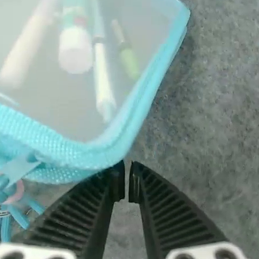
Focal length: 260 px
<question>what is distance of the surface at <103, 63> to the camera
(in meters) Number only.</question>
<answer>0.18</answer>
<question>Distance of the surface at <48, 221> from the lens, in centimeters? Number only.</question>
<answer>9</answer>
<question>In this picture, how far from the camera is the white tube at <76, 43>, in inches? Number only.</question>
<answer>7</answer>
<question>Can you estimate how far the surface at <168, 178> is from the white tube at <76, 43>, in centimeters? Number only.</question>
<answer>13</answer>
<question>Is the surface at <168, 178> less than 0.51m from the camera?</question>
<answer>Yes.</answer>
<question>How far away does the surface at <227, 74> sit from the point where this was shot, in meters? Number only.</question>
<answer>0.25</answer>
